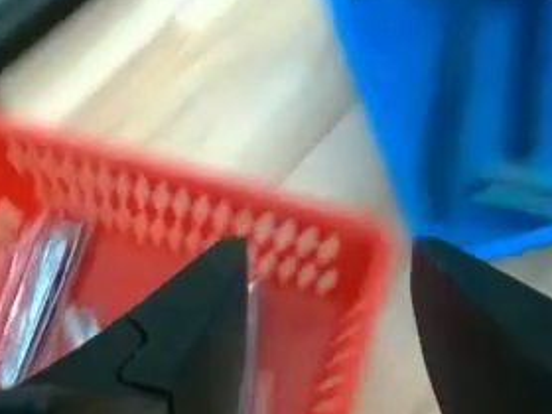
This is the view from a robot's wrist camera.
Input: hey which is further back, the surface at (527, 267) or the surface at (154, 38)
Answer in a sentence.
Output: Looking at the surface at (527, 267) and the surface at (154, 38), the one further back is the surface at (154, 38).
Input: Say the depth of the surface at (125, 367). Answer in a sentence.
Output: From the lens, the surface at (125, 367) is about 2.6 in away.
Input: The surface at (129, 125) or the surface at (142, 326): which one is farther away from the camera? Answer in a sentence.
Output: Between the surface at (129, 125) and the surface at (142, 326), the greater distance from the camera belongs to the surface at (129, 125).
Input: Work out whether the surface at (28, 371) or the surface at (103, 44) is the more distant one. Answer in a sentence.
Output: Comparing how far the surface at (28, 371) and the surface at (103, 44) are from the camera, the farther is the surface at (103, 44).
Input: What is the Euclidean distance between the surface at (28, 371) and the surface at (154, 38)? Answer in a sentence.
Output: Measured point to point, the surface at (28, 371) and the surface at (154, 38) are 5.8 in apart.
